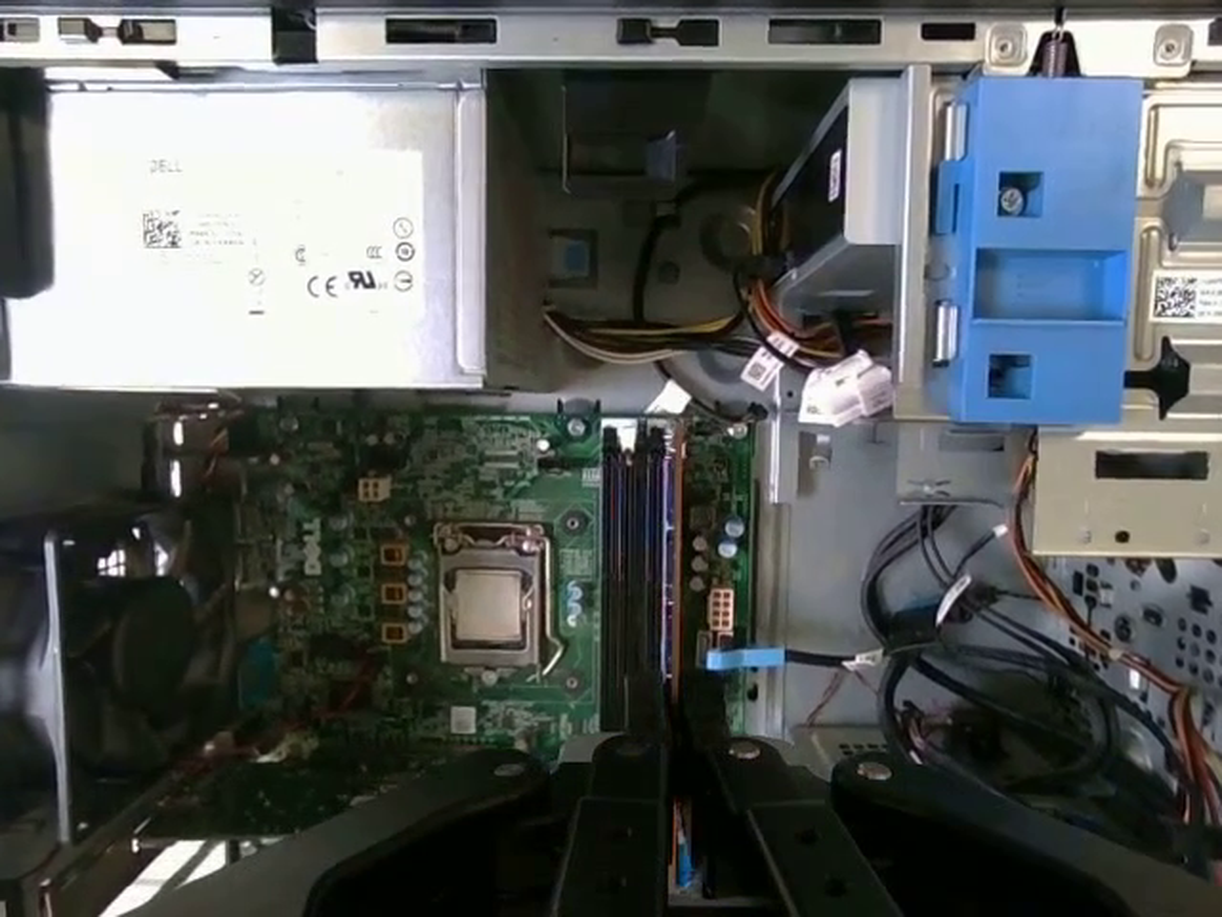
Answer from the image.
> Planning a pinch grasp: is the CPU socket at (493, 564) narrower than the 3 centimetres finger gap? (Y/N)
N
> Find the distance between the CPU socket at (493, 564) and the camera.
13.5 inches
